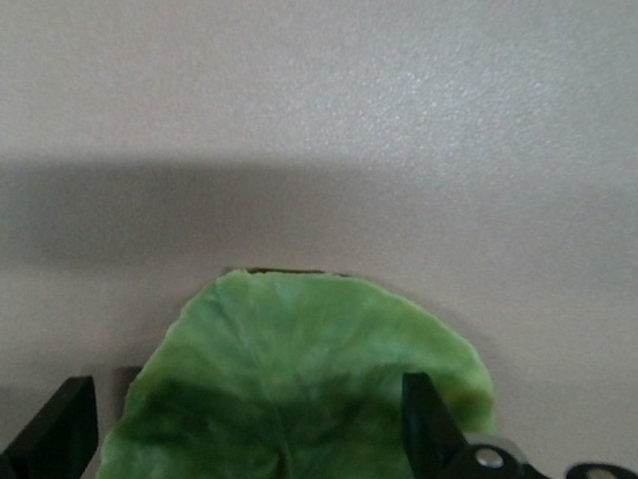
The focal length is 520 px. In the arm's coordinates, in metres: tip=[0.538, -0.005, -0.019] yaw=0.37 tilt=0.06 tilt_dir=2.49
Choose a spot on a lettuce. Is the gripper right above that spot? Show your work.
Lettuce: pixel (295, 401)
Spot straight below the gripper: (250, 382)
Gap right in the picture ≈ 0.015 m
Gap up in the picture ≈ 0.005 m, ignoring height (the point only appears below the landing spot because of the viewpoint)
Picture right, in the arm's axes = (cos(yaw), sin(yaw)) = (cos(0.37), sin(0.37)) = (0.932, 0.362)
Picture up, in the arm's axes = (-sin(yaw), cos(yaw)) = (-0.362, 0.932)
Move = gap right × picture right + gap up × picture up = 0.015 × (0.932, 0.362) + 0.005 × (-0.362, 0.932) = (0.012, 0.010) m
Goal = tip + move = (0.538, -0.005) + (0.012, 0.010) = (0.550, 0.005) m
Distance to move = √(0.012² + 0.010²) = 0.016 m
Lined up (within 0.02 m)? 0.016 < 0.02, so yes
